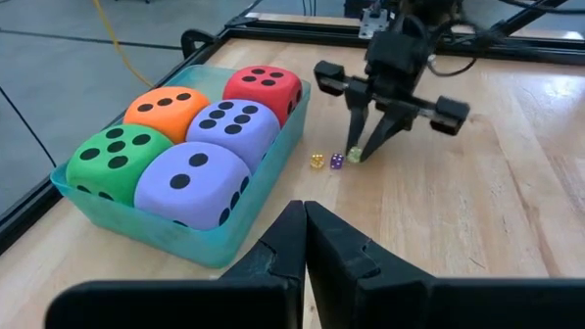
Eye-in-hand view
| the green tray @ (193, 246) fingertip range | 7.1 inches |
| the green die @ (115, 157) z distance from camera | 11.1 inches |
| left or right the green die @ (115, 157) | Left |
